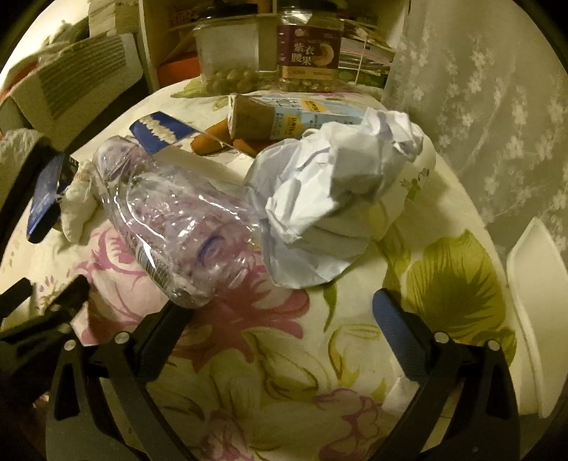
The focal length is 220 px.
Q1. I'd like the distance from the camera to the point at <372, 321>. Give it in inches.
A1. 4.1 in.

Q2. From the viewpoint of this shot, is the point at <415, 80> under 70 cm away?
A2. Yes.

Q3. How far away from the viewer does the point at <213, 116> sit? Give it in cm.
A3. 24.2 cm.

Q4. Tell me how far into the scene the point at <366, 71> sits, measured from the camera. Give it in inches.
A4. 24.9 in.

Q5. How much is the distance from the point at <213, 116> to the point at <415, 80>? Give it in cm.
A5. 48.2 cm.

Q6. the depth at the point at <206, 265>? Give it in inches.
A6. 3.4 in.

